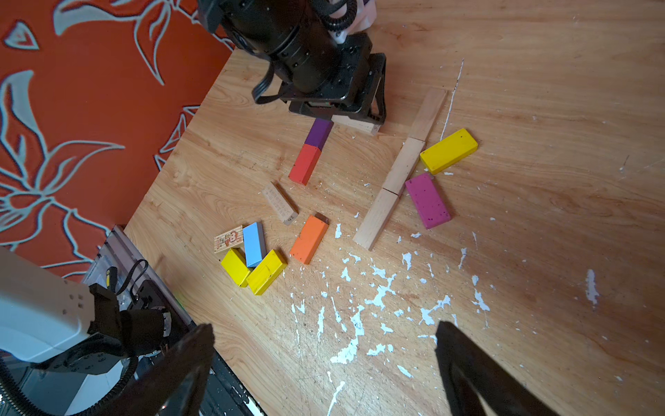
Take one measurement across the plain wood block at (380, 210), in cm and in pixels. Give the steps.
Physical size ≈ 7.6 cm
Edge pixels: (360, 245), (391, 192)
Size in the image = sqrt((391 - 360)^2 + (245 - 192)^2) = 61 px
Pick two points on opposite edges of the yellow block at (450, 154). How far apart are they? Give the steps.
Physical size ≈ 3.1 cm
Edge pixels: (442, 140), (455, 162)
Size in the image = sqrt((455 - 442)^2 + (162 - 140)^2) = 26 px
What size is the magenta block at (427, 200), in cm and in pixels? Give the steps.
Physical size ≈ 6.1 cm
Edge pixels: (416, 176), (439, 224)
Size in the image = sqrt((439 - 416)^2 + (224 - 176)^2) = 53 px
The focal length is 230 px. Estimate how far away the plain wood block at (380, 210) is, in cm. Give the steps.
Distance from the camera = focal length * physical size / size in the image = 230 * 7.6 / 61 = 28.7 cm
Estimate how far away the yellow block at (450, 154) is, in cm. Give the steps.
Distance from the camera = focal length * physical size / size in the image = 230 * 3.1 / 26 = 27.4 cm
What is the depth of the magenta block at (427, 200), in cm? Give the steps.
Distance from the camera = focal length * physical size / size in the image = 230 * 6.1 / 53 = 26.5 cm
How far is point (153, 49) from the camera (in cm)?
50.9
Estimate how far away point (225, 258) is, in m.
0.374
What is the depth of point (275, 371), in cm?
30.1
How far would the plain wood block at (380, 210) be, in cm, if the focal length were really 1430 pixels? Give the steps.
Distance from the camera = focal length * physical size / size in the image = 1430 * 7.6 / 61 = 178.2 cm
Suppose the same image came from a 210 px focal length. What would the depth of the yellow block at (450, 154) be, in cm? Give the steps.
Distance from the camera = focal length * physical size / size in the image = 210 * 3.1 / 26 = 25.0 cm
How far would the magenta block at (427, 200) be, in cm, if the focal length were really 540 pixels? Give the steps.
Distance from the camera = focal length * physical size / size in the image = 540 * 6.1 / 53 = 62.2 cm
